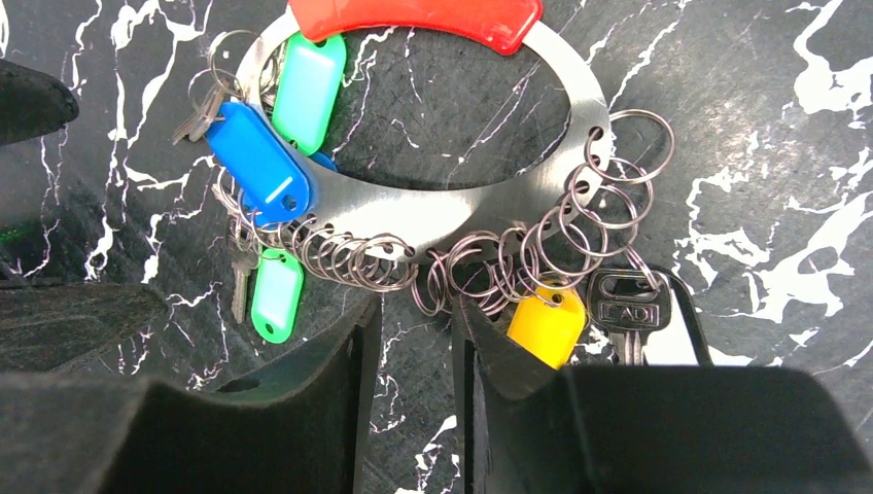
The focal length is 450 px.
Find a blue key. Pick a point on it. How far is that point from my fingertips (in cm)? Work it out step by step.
Where the fingertips would meet: pixel (413, 304), depth ~ 14.9 cm
Blue key: pixel (249, 149), depth ~ 16.1 cm
Ahead = object depth - fingertip depth = 16.1 - 14.9 = 1.2 cm
Right of the fingertips ~ -6.0 cm
Down from the fingertips ~ -5.4 cm
Straight-line distance = sqrt(ahead**2 + right**2 + down**2) = sqrt(1.2**2 + (-6.0)**2 + (-5.4)**2) = 8.2 cm
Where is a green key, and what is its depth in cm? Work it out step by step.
Pixel: (310, 79)
Opposite edges: (295, 142), (319, 43)
Apparent size = sqrt((319 - 295)**2 + (142 - 43)**2) = 102 px
Real size ~ 3.5 cm
Distance from the camera = focal length * real size / apparent size = 450 * 3.5 / 102 = 15.4 cm
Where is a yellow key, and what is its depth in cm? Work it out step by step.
Pixel: (547, 326)
Opposite edges: (518, 307), (579, 336)
Apparent size = sqrt((579 - 518)**2 + (336 - 307)**2) = 68 px
Real size ~ 2.2 cm
Distance from the camera = focal length * real size / apparent size = 450 * 2.2 / 68 = 14.6 cm
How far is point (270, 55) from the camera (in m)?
0.164
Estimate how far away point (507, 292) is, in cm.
15.2
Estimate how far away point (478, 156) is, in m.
0.149
